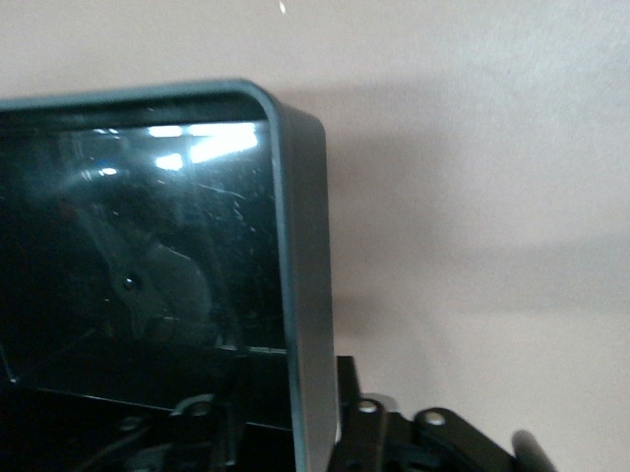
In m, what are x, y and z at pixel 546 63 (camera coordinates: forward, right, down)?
(0.179, 0.109, -0.083)

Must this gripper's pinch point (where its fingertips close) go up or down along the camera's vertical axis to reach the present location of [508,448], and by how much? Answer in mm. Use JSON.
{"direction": "down", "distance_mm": 75}

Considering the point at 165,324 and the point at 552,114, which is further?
the point at 165,324

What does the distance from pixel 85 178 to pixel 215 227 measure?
3.38 inches

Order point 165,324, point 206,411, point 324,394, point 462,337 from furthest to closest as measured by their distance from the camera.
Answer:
1. point 165,324
2. point 462,337
3. point 324,394
4. point 206,411

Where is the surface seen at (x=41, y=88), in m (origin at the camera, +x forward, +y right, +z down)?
(0.248, -0.181, -0.098)

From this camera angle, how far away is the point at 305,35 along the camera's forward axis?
0.662ft

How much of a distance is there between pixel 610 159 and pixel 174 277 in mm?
248

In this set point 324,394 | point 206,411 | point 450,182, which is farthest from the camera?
point 450,182

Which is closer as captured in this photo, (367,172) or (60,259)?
(367,172)

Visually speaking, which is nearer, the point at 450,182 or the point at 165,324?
the point at 450,182

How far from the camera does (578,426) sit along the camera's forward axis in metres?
0.228

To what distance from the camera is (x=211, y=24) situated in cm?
21.1

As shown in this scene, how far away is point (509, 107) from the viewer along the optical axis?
0.188m

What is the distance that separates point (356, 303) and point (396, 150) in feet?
0.315

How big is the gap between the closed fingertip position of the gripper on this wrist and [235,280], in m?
0.085

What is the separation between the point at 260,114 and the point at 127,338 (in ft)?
0.600

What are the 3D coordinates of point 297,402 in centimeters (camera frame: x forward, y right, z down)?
(13.1, -0.7, 5.7)

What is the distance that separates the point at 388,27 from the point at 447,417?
17.8 cm

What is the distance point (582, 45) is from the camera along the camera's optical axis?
17.3cm

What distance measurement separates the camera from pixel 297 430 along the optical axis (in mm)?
135

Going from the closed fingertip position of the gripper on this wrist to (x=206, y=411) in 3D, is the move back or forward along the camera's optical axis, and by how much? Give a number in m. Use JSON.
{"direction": "back", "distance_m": 0.048}

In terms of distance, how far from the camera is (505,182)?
198 millimetres

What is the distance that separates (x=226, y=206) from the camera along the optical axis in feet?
0.702

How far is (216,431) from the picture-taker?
0.108m

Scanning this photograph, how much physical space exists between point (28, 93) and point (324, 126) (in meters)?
0.204

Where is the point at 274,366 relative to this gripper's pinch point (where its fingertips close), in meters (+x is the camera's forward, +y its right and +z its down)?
(0.079, -0.017, 0.022)
